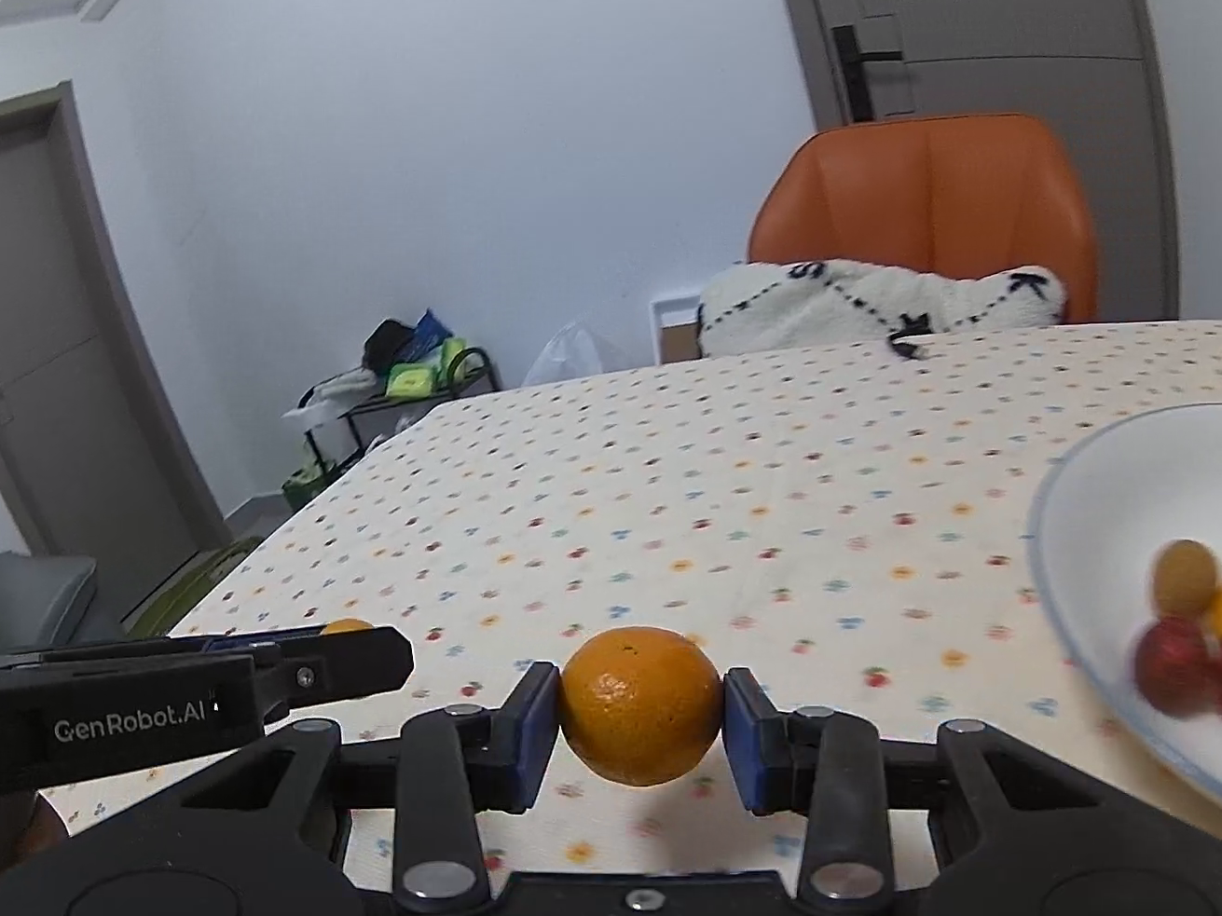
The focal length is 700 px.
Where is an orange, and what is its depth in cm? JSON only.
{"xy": [643, 699], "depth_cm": 12.1}
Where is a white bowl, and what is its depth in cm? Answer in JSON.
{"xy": [1125, 506], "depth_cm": 19.7}
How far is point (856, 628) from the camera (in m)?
0.220
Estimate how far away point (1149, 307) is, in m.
1.329
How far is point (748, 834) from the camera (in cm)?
16.4
